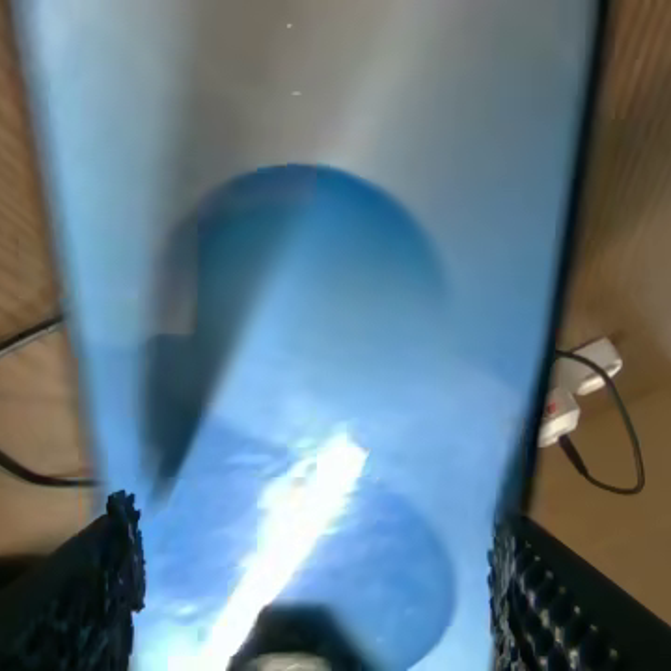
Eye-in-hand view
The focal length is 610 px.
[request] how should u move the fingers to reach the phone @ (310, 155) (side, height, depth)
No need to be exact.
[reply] That's 0.00 m to the left, 0.04 m up and 0.14 m forward.
